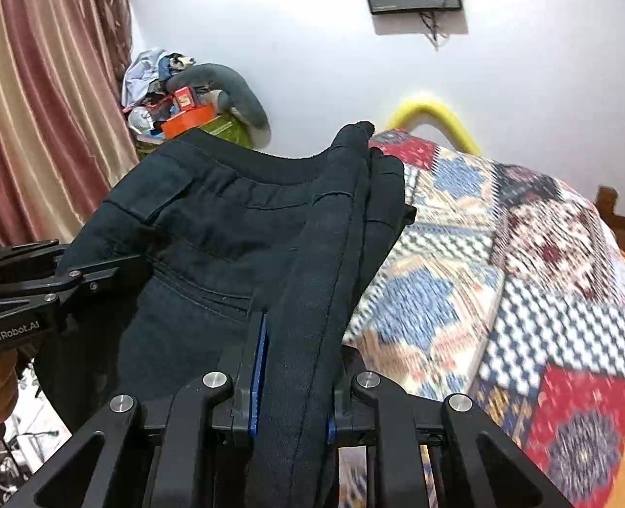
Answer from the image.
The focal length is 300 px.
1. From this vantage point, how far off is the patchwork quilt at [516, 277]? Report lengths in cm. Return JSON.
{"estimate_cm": 35.7}
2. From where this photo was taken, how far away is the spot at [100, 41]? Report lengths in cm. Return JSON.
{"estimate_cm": 116.6}
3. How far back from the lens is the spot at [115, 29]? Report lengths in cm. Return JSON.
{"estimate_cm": 122.6}
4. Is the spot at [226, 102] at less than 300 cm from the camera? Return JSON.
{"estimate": true}
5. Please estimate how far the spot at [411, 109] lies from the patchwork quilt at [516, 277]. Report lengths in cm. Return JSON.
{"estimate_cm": 112.2}
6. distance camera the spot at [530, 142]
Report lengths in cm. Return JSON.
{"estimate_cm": 106.8}
